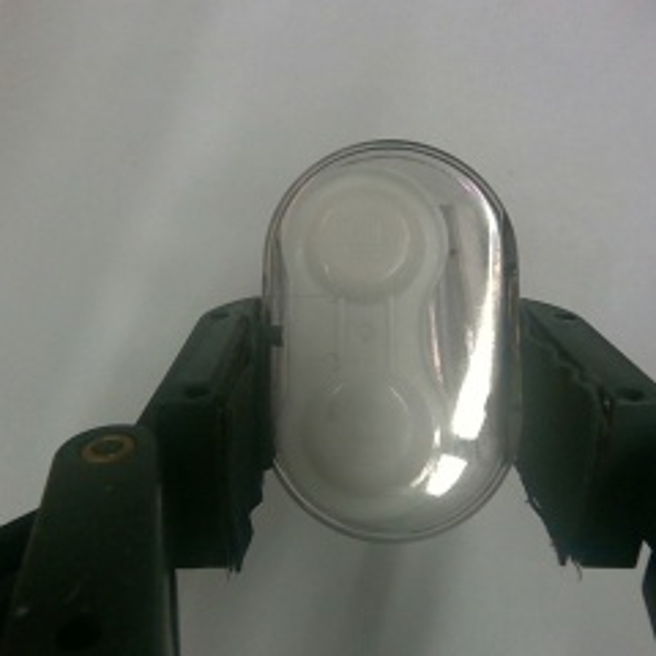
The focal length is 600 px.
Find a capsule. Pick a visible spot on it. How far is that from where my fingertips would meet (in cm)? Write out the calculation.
Where the fingertips would meet: at (381, 367), depth ≈ 11.4 cm
Capsule: at (389, 280), depth ≈ 8.0 cm
Forward = object depth - fingertip depth = 8.0 - 11.4 = -3.4 cm
Right of the fingertips ≈ -0.2 cm
Down from the fingertips ≈ -1.4 cm
Straight-line distance = sqrt(forward^2 + right^2 + down^2) = sqrt((-3.4)^2 + (-0.2)^2 + (-1.4)^2) = 3.7 cm
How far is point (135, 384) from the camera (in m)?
0.172
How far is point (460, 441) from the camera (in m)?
0.080
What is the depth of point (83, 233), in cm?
18.4
